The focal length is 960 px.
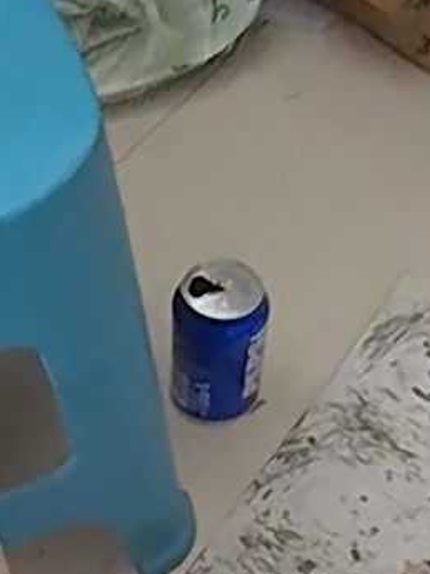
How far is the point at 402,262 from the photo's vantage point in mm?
826

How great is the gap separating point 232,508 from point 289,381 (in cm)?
11.8

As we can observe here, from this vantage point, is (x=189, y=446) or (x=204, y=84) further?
(x=204, y=84)

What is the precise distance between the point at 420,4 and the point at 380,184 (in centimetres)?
18.1

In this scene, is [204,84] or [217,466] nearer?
[217,466]

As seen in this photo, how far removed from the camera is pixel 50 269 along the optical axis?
426 mm

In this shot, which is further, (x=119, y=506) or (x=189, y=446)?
(x=189, y=446)

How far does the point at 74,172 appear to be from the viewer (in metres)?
0.42

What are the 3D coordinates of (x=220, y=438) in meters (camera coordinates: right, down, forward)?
(0.004, 0.109, 0.687)

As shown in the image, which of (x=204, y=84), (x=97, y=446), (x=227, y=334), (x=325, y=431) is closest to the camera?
(x=97, y=446)

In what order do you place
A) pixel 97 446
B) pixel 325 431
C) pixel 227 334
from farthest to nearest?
pixel 325 431, pixel 227 334, pixel 97 446

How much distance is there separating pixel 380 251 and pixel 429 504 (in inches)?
9.88

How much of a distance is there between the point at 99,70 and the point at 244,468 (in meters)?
0.45

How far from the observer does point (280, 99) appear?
983 mm

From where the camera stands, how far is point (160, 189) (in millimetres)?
889

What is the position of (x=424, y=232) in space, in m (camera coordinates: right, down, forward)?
(0.181, -0.046, 0.848)

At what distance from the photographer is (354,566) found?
623 millimetres

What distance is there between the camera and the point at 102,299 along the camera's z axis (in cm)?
47.6

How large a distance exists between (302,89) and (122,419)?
552 millimetres

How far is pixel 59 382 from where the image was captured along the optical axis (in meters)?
0.46

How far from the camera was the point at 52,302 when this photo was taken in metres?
0.43

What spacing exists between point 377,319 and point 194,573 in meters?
0.27

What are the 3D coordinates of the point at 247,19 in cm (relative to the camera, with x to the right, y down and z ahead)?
(3.2, -26.0, 98.3)
